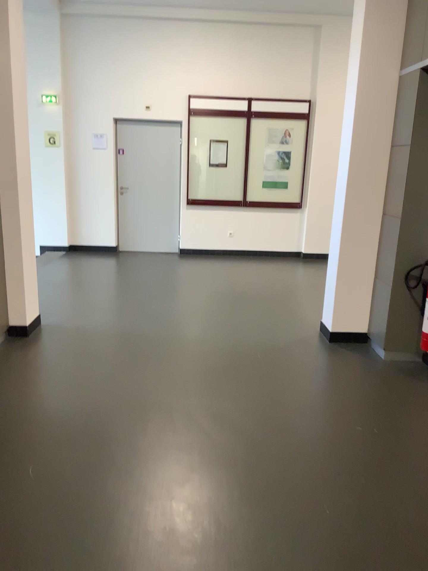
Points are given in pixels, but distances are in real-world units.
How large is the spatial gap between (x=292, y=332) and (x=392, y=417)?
4.76 ft

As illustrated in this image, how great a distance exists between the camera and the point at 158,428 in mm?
2607

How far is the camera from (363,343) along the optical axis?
13.0 ft

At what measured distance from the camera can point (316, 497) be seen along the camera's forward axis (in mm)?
2113

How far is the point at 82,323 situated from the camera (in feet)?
13.8

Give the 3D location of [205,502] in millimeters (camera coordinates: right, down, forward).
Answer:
(-43, 942, 2055)

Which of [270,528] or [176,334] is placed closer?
[270,528]

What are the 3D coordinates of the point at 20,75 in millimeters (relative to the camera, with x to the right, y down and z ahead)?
(-1439, -1535, 3510)

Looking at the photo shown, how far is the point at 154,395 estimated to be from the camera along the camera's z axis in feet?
9.77

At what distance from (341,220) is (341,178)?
33cm

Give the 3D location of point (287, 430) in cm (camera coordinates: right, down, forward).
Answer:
(40, 81, 264)

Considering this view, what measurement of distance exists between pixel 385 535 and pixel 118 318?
9.84ft

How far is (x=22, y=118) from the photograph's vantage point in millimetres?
3570

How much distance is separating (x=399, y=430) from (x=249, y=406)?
0.86 m

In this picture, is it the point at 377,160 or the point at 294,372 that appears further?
the point at 377,160

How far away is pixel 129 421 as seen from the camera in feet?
8.72

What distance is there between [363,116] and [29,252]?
2.79 metres

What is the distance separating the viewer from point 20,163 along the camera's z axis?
3.59 metres

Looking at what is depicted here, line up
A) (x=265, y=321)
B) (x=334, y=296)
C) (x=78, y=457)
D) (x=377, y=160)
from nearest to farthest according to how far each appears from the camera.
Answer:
(x=78, y=457), (x=377, y=160), (x=334, y=296), (x=265, y=321)

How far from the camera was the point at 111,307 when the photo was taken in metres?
4.68

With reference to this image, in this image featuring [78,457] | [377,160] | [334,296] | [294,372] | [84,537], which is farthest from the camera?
[334,296]

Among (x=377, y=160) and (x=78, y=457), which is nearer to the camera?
(x=78, y=457)

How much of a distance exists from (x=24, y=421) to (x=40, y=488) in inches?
24.1
